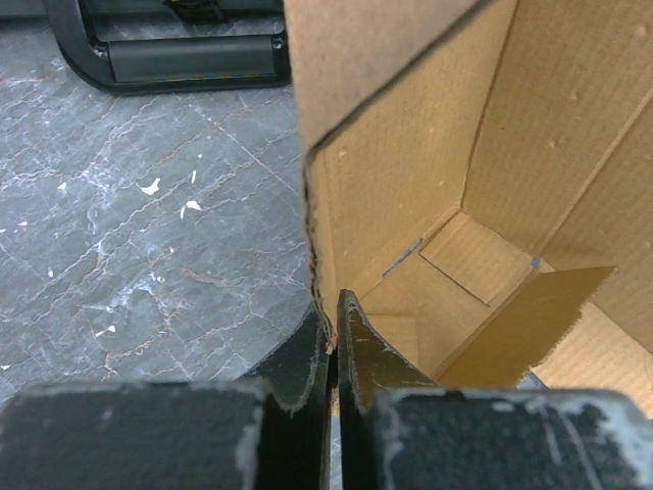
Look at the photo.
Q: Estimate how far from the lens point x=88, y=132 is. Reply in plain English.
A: Looks like 0.25 meters.
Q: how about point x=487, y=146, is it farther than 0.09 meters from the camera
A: Yes
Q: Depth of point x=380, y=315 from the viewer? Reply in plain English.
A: That's 0.20 meters.
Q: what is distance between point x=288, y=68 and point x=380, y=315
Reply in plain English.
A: Approximately 0.15 meters.
